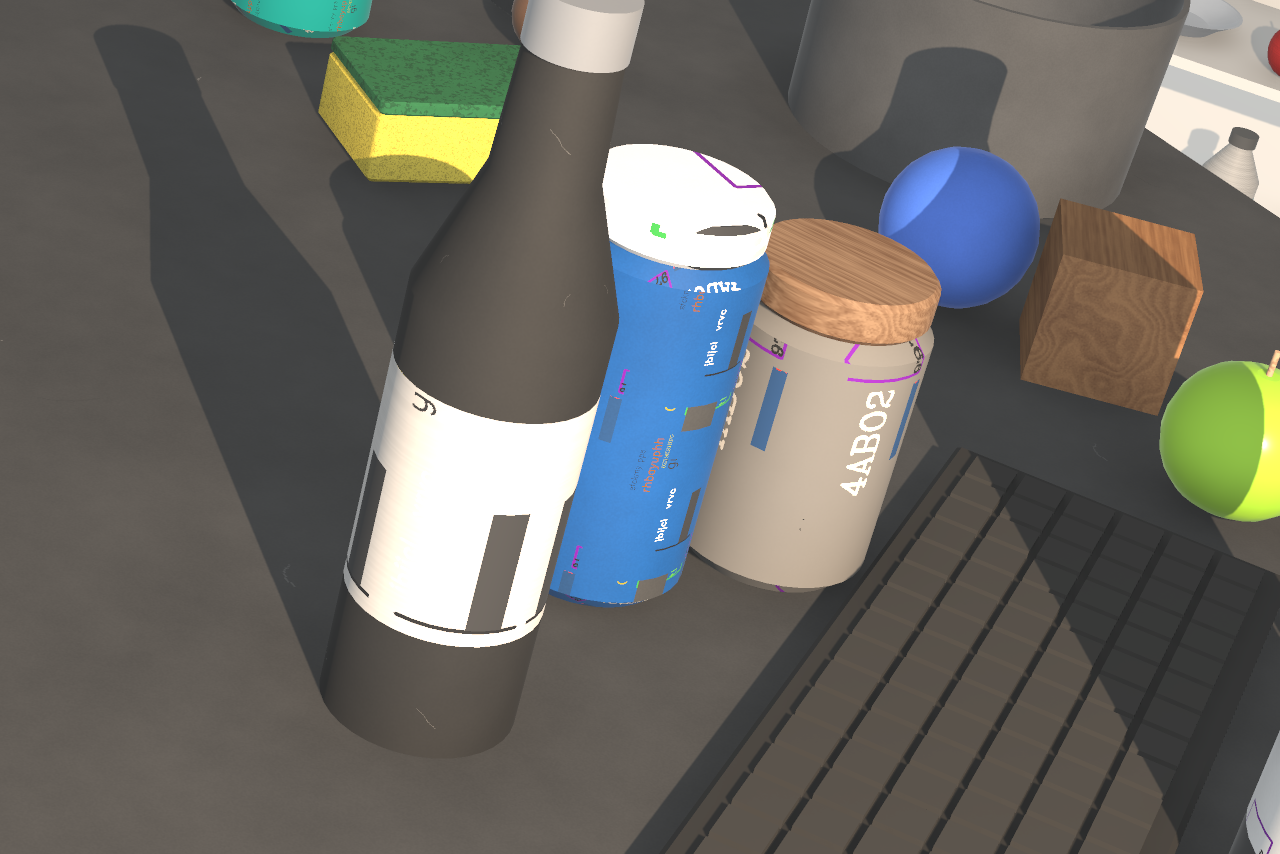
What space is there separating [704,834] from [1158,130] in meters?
2.574

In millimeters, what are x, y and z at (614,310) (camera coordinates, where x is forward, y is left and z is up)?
(802, 7, 32)

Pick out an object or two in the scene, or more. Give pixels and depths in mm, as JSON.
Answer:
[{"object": "jar", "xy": [663, 366], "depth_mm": 890}, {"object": "ball", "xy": [964, 222], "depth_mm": 1164}]

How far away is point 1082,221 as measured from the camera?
1.171 metres

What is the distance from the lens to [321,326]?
3.484ft

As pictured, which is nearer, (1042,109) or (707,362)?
(707,362)

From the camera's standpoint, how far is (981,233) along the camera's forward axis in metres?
1.165

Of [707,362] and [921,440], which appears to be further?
[921,440]

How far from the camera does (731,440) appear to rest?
0.952 meters

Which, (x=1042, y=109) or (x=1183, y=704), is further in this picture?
(x=1042, y=109)

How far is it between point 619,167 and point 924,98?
1.377 ft

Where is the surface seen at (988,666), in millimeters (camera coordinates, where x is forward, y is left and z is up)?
(931, -112, -77)

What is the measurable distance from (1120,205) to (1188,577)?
0.374m

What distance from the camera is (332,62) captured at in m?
1.208

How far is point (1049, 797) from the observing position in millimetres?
874

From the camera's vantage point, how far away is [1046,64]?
1.272m

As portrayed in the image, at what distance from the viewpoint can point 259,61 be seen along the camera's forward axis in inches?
49.64

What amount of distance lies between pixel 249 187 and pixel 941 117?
32.4 centimetres
